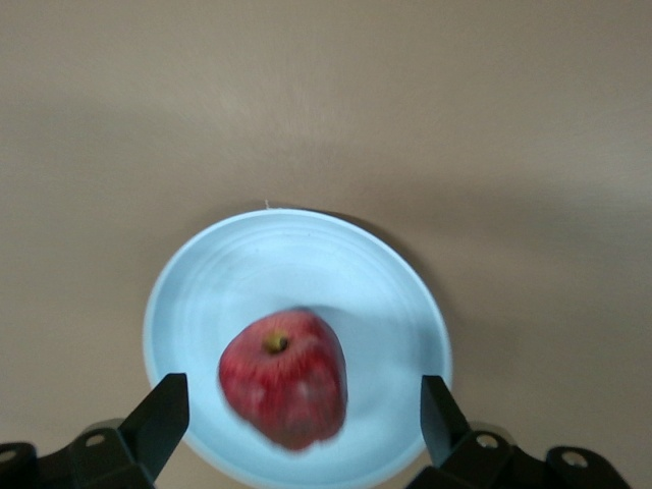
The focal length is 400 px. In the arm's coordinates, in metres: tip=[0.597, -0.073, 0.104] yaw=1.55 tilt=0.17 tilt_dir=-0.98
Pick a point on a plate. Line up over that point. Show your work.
Plate: at (255, 254)
Spot straight below the gripper: (323, 344)
Gap right in the picture ≈ -0.051 m
Gap up in the picture ≈ 0.042 m
Picture right, in the arm's axes = (cos(yaw), sin(yaw)) = (cos(1.55), sin(1.55)) = (0.021, 1.000)
Picture up, in the arm's axes = (-sin(yaw), cos(yaw)) = (-1.000, 0.021)
Move = gap right · picture right + gap up · picture up = -0.051 · (0.021, 1.000) + 0.042 · (-1.000, 0.021) = (-0.043, -0.050) m
Target = tip + move = (0.597, -0.073) + (-0.043, -0.050) = (0.554, -0.123) m
Distance to move = √((-0.043)² + (-0.050)²) = 0.066 m
Lined up before the move (within 0.02 m)? 0.066 ≥ 0.02, so no
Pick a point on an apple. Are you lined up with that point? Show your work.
Apple: at (285, 376)
Spot straight below the gripper: (323, 344)
Gap right in the picture ≈ -0.017 m
Gap up in the picture ≈ -0.009 m
Picture right, in the arm's axes = (cos(yaw), sin(yaw)) = (cos(1.55), sin(1.55)) = (0.021, 1.000)
Picture up, in the arm's axes = (-sin(yaw), cos(yaw)) = (-1.000, 0.021)
Move = gap right · picture right + gap up · picture up = -0.017 · (0.021, 1.000) + (-0.009) · (-1.000, 0.021) = (0.009, -0.017) m
Target = tip + move = (0.597, -0.073) + (0.009, -0.017) = (0.606, -0.090) m
Distance to move = √(0.009² + (-0.017)²) = 0.019 m
Lined up (within 0.02 m)? 0.019 < 0.02, so yes
